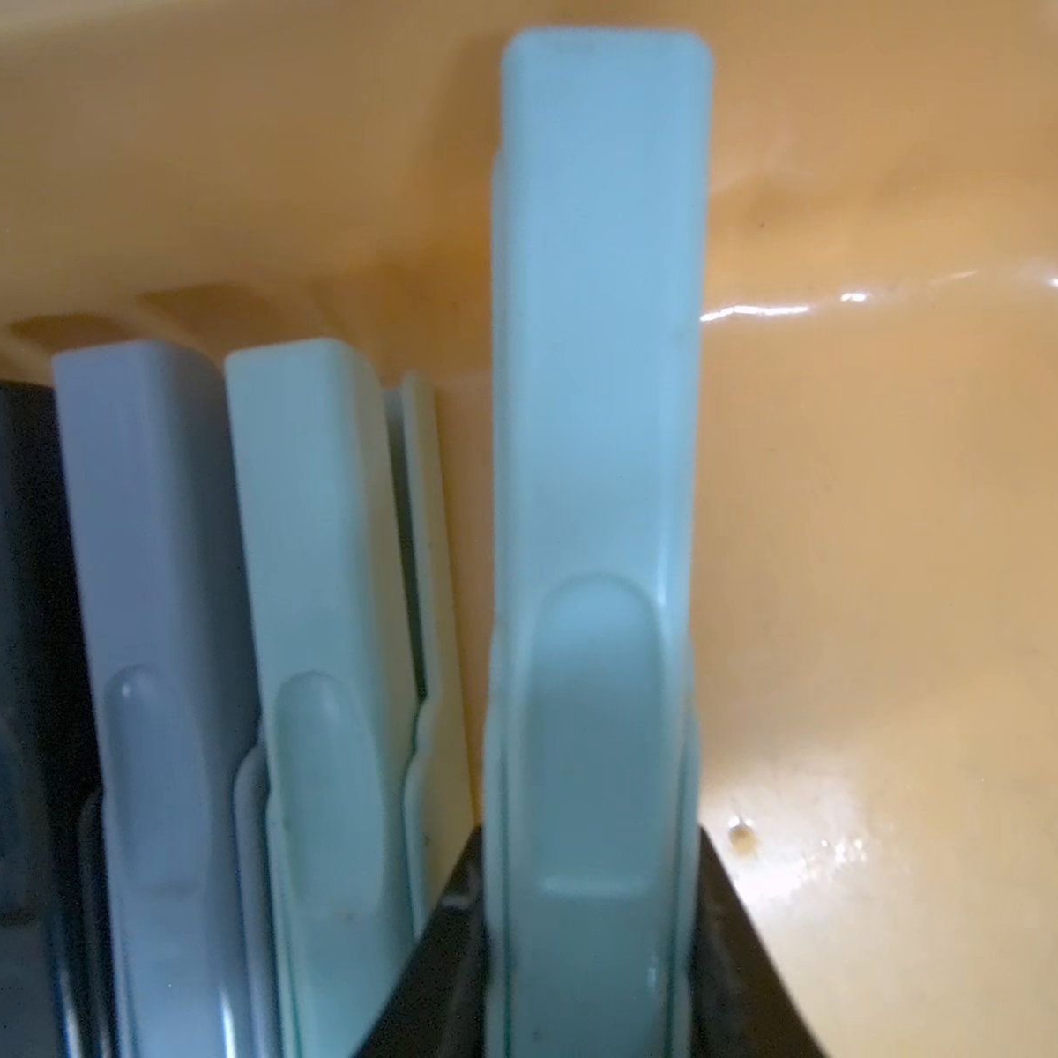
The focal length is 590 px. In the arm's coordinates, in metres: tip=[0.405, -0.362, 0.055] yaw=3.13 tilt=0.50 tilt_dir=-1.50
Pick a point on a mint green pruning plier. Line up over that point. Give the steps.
Mint green pruning plier: at (599, 458)
Going straight down, the gripper lands at: (598, 852)
Gap right in the image ≈ 0.001 m
Gap up in the image ≈ 0.055 m
Image right, in the arm's axes = (cos(yaw), sin(yaw)) = (cos(3.13), sin(3.13)) = (-1.000, 0.012)
Image up, in the arm's axes = (-sin(yaw), cos(yaw)) = (-0.012, -1.000)
Move = gap right × image right + gap up × image up = 0.001 × (-1.000, 0.012) + 0.055 × (-0.012, -1.000) = (-0.002, -0.055) m
Goal = tip + move = (0.405, -0.362) + (-0.002, -0.055) = (0.403, -0.417) m
Length of the move = √((-0.002)² + (-0.055)²) = 0.055 m
Lined up before moving (within 0.02 m)? 0.055 ≥ 0.02, so no
